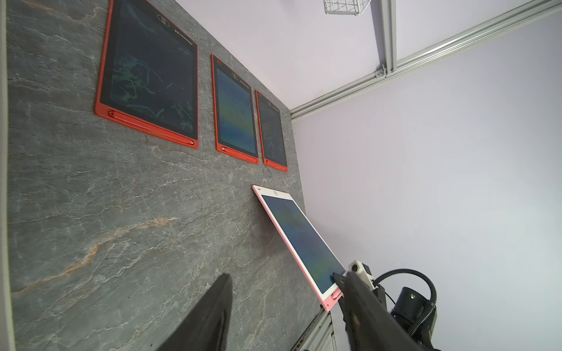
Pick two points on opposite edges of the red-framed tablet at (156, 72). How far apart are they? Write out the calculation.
Real size ≈ 15.3 cm
Endpoints: (101, 64), (197, 78)
Size in the image = √((197 − 101)² + (78 − 64)²) = 97 px
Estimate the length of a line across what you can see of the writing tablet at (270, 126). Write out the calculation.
Real size ≈ 22.6 cm
Endpoints: (266, 98), (276, 168)
Size in the image = √((276 − 266)² + (168 − 98)²) = 71 px
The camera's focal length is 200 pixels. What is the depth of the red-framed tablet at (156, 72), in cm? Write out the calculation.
Depth = focal length × real size / size in the image = 200 × 15.3 / 97 = 31.5 cm
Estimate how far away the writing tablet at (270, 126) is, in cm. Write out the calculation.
Depth = focal length × real size / size in the image = 200 × 22.6 / 71 = 63.7 cm
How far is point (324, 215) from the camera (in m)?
0.77
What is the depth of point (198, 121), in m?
0.38
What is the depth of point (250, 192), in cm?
46.3
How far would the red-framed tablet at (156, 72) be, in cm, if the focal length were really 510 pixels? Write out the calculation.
Depth = focal length × real size / size in the image = 510 × 15.3 / 97 = 80.4 cm
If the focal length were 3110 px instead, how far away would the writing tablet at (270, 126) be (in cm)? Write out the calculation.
Depth = focal length × real size / size in the image = 3110 × 22.6 / 71 = 989.9 cm
